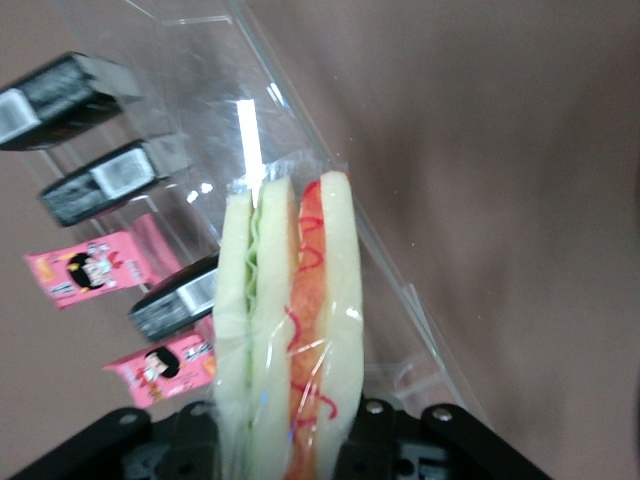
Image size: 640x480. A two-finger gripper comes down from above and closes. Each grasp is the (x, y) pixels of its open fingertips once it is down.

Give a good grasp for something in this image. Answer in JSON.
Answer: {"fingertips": [[104, 142], [148, 212]]}

